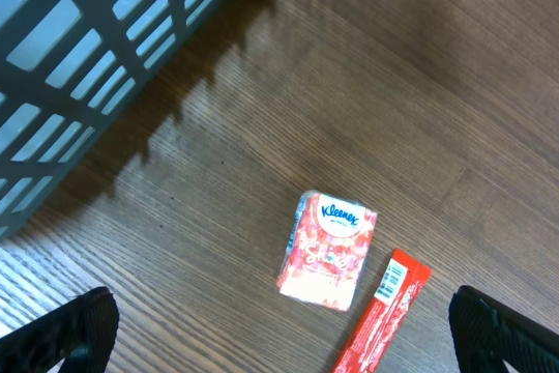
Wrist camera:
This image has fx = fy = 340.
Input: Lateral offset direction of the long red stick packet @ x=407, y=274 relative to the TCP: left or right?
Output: Right!
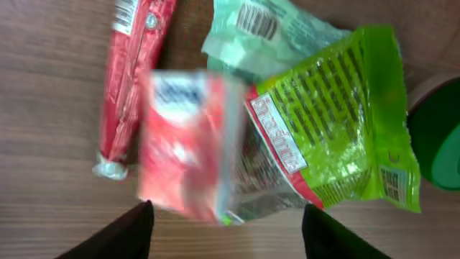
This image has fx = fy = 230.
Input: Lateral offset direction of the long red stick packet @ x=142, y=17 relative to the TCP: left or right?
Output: Left!
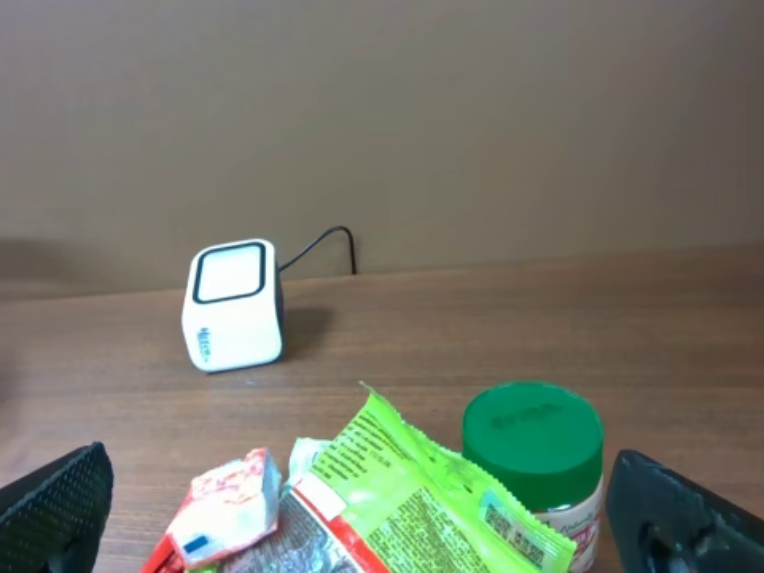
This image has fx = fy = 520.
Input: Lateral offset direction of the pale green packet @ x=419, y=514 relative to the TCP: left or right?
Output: Right!
